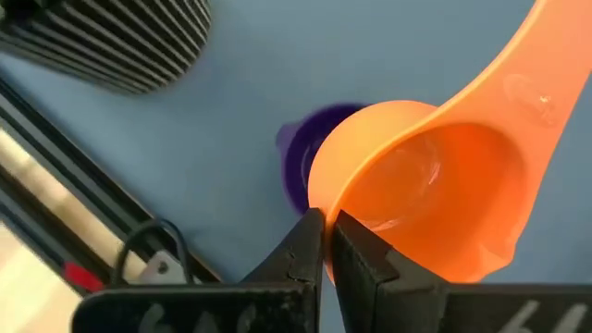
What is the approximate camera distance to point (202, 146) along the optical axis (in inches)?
9.23

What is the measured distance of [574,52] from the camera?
0.085 meters

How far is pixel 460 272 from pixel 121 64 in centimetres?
21.6

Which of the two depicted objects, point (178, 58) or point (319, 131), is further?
point (178, 58)

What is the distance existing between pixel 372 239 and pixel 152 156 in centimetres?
20.9

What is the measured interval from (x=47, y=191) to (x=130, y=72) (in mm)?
119

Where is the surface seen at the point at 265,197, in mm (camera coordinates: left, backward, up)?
(25, -233, -21)

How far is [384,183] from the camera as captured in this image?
138mm

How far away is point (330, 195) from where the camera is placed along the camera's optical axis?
0.325 feet

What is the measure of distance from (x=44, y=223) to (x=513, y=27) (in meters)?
0.380

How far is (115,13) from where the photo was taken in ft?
0.490

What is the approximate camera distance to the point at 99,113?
0.237 m

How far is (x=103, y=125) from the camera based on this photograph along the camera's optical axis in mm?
237

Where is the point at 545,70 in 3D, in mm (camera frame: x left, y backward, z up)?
(-71, -86, 29)

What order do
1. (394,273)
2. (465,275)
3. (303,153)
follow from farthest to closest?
1. (303,153)
2. (465,275)
3. (394,273)

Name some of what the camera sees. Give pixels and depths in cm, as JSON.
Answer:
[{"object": "purple cup", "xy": [301, 162], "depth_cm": 18.5}, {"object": "orange cup", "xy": [435, 200], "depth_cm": 13.9}]

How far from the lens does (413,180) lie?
14.0 cm

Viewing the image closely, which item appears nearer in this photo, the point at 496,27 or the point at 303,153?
the point at 303,153
